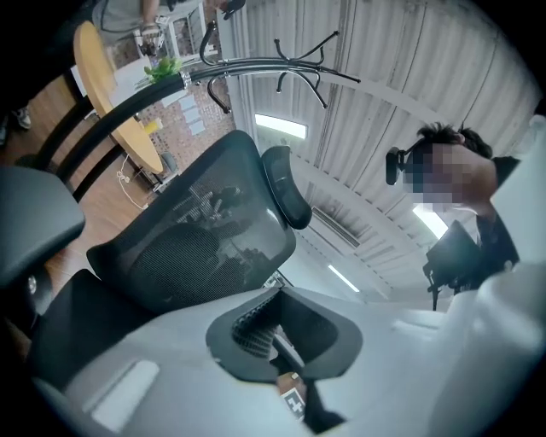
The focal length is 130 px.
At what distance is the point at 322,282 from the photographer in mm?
3740

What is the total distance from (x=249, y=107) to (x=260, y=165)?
2.905 metres

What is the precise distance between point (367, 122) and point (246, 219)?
2.057 metres

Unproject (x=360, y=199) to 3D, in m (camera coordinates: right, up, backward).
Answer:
(1.523, 0.401, -2.116)

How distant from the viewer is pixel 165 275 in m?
0.219

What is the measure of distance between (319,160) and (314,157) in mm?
127

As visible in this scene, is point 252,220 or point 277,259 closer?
point 252,220

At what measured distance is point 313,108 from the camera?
5.467 ft

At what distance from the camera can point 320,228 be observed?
10.143ft

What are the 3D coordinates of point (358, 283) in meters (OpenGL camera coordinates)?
(2.424, -1.884, -3.256)

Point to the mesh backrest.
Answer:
(188, 248)

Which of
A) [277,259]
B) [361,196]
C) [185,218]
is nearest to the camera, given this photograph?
[185,218]

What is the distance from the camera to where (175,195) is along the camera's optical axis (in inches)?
8.71

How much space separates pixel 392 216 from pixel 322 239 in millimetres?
1821

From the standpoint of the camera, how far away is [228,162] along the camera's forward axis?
30.4 cm

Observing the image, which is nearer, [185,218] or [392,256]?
[185,218]

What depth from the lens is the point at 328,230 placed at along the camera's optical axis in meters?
2.923

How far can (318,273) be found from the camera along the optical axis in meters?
3.877
